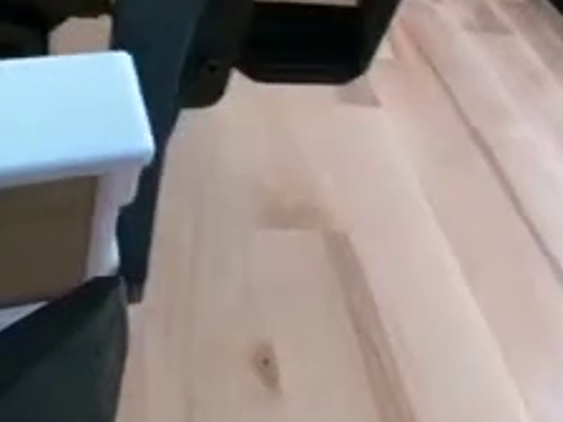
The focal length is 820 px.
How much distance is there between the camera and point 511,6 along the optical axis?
0.565m

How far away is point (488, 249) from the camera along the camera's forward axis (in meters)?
0.353

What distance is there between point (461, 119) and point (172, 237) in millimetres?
189

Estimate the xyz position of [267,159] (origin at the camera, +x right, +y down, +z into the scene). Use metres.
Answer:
(-0.006, -0.023, 0.367)

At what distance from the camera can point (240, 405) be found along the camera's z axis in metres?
0.264

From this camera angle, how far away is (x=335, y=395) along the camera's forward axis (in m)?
0.275

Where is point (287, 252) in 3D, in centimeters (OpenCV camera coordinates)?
(0.3, 1.6, 32.3)

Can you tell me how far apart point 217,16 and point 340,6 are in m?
0.038

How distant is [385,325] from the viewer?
12.01 inches

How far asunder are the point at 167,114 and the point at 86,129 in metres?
0.064

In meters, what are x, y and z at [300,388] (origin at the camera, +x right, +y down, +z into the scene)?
(0.006, 0.058, 0.275)

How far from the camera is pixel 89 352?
0.092m

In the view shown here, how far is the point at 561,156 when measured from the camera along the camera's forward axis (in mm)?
426

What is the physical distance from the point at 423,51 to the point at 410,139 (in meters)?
0.098

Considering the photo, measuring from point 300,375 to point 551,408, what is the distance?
9.3 centimetres

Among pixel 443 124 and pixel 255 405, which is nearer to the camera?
pixel 255 405

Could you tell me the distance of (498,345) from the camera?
0.310 meters

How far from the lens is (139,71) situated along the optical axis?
15.9 cm

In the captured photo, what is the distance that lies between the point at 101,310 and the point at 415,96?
1.185ft
